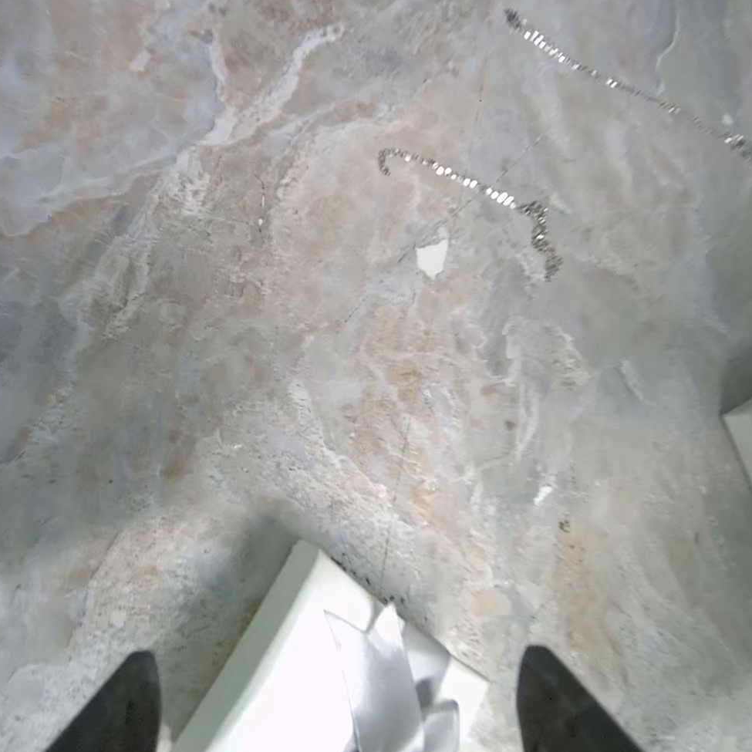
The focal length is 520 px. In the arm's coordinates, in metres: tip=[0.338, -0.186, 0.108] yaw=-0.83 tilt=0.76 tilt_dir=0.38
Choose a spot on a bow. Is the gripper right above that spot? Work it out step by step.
Bow: at (406, 739)
Where the gripper would land: (251, 584)
Gap right in the image ≈ 0.044 m
Gap up in the image ≈ -0.040 m
Image right, in the arm's axes = (cos(yaw), sin(yaw)) = (cos(-0.83), sin(-0.83)) = (0.675, -0.738)
Image up, in the arm's axes = (-sin(yaw), cos(yaw)) = (0.738, 0.675)
Move = gap right × image right + gap up × image up = 0.044 × (0.675, -0.738) + (-0.040) × (0.738, 0.675) = (0.000, -0.059) m
Goal = tip + move = (0.338, -0.186) + (0.000, -0.059) = (0.338, -0.245) m
Length of the move = √(0.000² + (-0.059)²) = 0.059 m
Lined up (within 0.02 m)? 0.059 ≥ 0.02, so no
